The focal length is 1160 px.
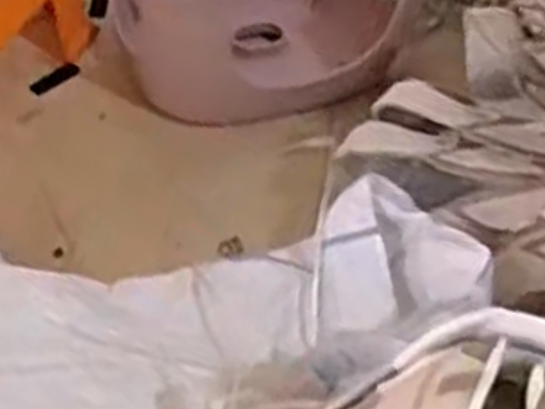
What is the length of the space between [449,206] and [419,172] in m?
0.036

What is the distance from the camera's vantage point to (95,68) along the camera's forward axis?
3.660ft

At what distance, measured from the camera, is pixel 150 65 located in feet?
3.458

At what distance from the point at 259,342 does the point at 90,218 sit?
218 millimetres

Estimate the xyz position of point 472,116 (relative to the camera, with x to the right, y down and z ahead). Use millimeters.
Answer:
(157, -69, 920)

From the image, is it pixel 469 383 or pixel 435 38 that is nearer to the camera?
pixel 469 383

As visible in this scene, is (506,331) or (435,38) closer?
(506,331)

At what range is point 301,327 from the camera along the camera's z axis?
902 mm

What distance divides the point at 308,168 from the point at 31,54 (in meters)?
0.289

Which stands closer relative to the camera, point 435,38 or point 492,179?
point 492,179

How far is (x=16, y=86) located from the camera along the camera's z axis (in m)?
1.088

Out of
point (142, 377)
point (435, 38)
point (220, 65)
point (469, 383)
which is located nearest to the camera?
point (469, 383)

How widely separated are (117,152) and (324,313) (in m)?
0.276

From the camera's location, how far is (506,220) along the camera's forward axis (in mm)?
887

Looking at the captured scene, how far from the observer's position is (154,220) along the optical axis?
1.019 meters

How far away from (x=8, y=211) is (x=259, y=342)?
0.268 meters

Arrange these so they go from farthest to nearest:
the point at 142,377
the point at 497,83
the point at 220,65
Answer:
the point at 220,65
the point at 497,83
the point at 142,377

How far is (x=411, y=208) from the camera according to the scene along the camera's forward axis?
91.2 centimetres

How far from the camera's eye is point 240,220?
1026mm

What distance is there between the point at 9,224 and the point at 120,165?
0.389 feet

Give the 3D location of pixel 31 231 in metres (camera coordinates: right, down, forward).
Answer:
(-0.208, 0.023, 0.995)

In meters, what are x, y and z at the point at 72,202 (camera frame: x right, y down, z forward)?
(-0.178, -0.001, 1.029)

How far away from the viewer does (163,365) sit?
2.833ft
